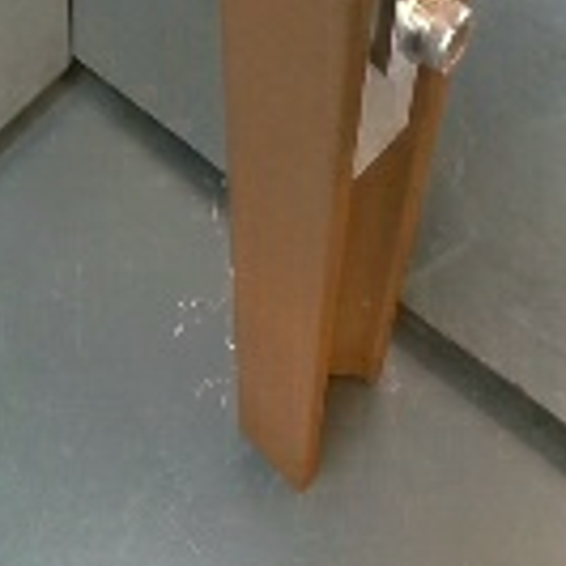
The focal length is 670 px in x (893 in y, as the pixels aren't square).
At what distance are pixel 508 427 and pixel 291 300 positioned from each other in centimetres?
10.3

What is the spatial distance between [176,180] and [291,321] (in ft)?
0.397

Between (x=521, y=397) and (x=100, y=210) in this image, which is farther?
(x=100, y=210)

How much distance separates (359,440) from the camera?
0.227m

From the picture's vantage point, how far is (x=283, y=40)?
124 mm

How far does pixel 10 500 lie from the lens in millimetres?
216

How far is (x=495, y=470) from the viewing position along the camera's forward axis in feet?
0.731

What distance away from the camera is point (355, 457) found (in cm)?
22.4

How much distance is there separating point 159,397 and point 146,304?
1.20 inches

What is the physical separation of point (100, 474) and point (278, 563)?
2.45 inches

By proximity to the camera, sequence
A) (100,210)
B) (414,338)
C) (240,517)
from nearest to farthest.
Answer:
1. (240,517)
2. (414,338)
3. (100,210)

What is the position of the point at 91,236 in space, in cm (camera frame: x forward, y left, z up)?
(26.4, 7.6, 1.4)

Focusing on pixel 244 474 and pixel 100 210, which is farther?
pixel 100 210

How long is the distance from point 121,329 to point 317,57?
14.7 cm

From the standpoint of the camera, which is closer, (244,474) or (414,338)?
(244,474)

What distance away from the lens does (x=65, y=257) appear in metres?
0.259

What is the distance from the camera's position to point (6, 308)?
0.248 meters

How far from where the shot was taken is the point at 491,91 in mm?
223

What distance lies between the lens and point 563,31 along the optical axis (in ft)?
0.700

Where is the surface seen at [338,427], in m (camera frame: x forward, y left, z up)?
(0.229, -0.019, -0.037)

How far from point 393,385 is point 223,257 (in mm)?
75

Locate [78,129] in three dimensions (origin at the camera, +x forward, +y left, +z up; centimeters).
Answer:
(29.0, 9.0, 5.1)

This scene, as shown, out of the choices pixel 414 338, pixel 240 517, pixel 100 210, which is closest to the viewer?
pixel 240 517
